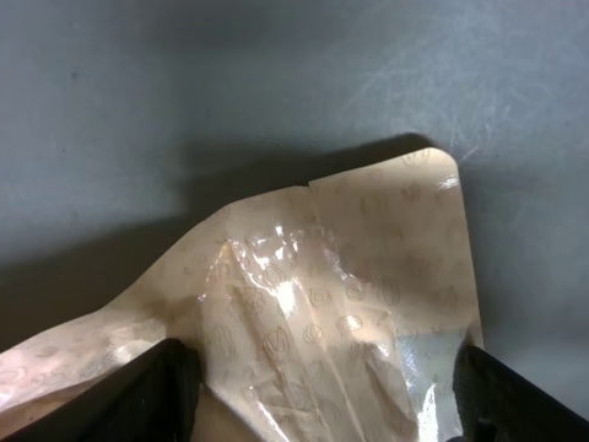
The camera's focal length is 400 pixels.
What's the z-distance of the point at 457,306 from the camera, in inches?
=> 3.5
Judging from the image, how far is the point at 490,366 from the point at 117,173, in inches?
=> 3.4
Along the viewing direction, how far away is the point at 117,173, in inches?
=> 3.3
